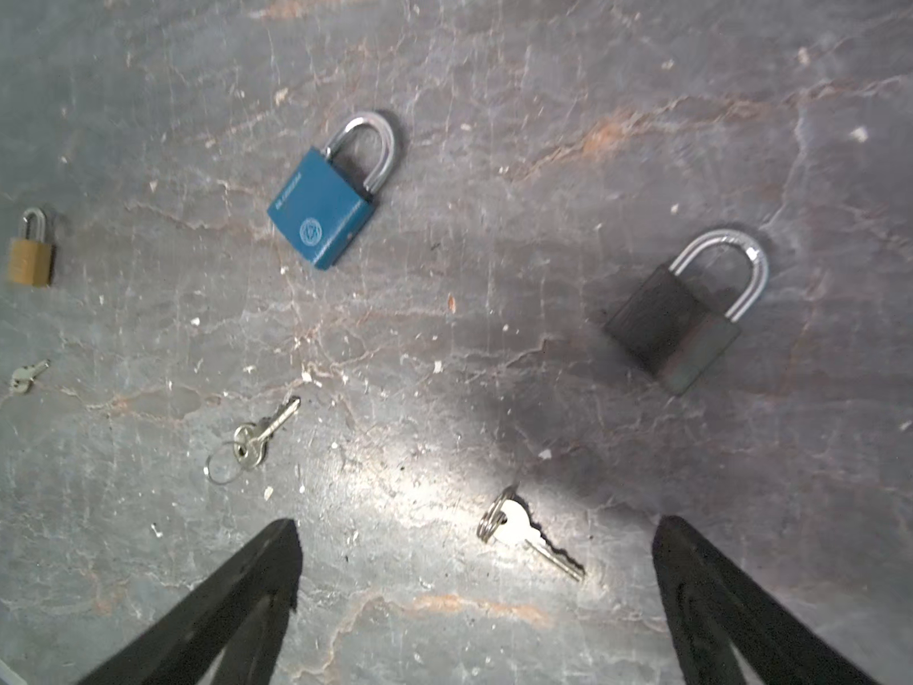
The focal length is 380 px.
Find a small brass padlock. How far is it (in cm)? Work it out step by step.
Position in the image: (29, 250)
Edges: (27, 284), (37, 208)
Span in the image = √((37 − 27)² + (284 − 208)²) = 77 px
True span ≈ 4.4 cm
Depth = focal length × true span / span in the image = 380 × 4.4 / 77 = 21.7 cm
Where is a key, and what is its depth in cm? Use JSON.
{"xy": [25, 374], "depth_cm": 23.0}
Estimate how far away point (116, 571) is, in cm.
20.5
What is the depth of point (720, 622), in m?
0.071
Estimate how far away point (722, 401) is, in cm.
13.0
